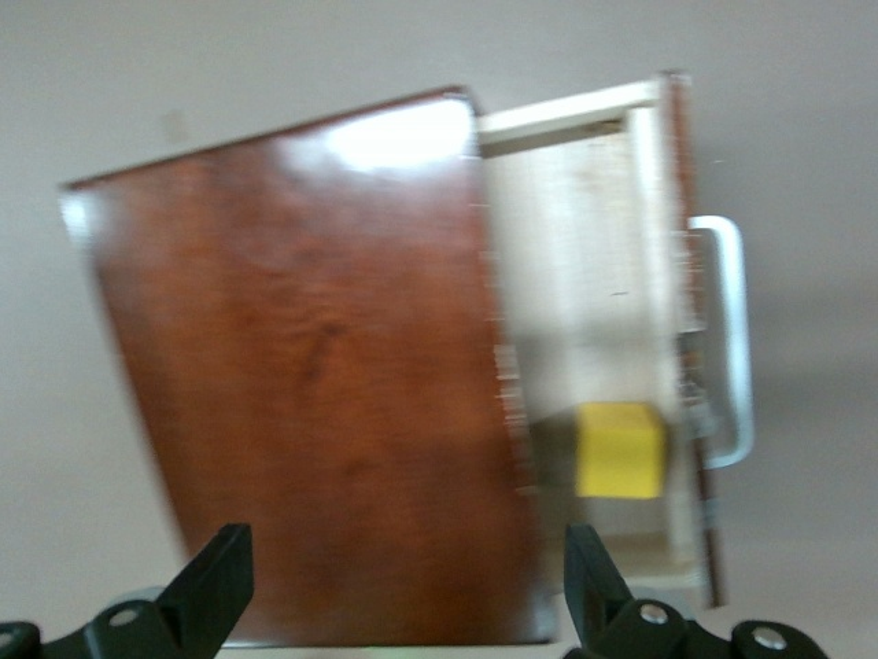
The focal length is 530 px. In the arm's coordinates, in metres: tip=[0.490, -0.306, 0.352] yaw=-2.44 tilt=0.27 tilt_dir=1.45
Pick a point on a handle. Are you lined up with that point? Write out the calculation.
Handle: at (718, 227)
Going straight down, the gripper lands at: (476, 375)
Gap right in the picture: about 0.178 m
Gap up in the picture: about 0.068 m
Picture right, in the arm's axes = (cos(yaw), sin(yaw)) = (cos(-2.44), sin(-2.44)) = (-0.764, -0.645)
Picture up, in the arm's axes = (-sin(yaw), cos(yaw)) = (0.645, -0.764)
Move = gap right * picture right + gap up * picture up = 0.178 * (-0.764, -0.645) + 0.068 * (0.645, -0.764) = (-0.092, -0.167) m
Target = tip + move = (0.490, -0.306) + (-0.092, -0.167) = (0.398, -0.473) m
Distance to move = sqrt((-0.092)^2 + (-0.167)^2) = 0.191 m
Lined up (within 0.02 m)? 0.191 >= 0.02, so no
